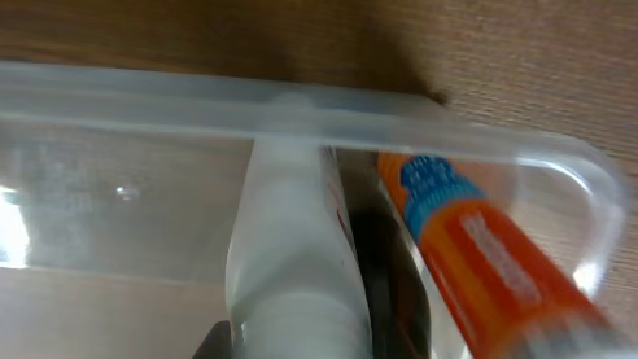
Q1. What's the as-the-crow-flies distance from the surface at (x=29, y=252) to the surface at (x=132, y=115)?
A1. About 10.6 cm

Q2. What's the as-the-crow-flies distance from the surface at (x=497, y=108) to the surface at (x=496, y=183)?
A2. About 3.6 cm

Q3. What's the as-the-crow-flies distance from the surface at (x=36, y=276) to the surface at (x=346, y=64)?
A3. About 20.6 cm

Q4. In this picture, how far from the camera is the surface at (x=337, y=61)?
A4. About 18.6 cm

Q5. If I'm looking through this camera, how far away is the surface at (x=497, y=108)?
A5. About 19.6 cm

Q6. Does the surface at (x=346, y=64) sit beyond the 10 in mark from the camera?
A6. No

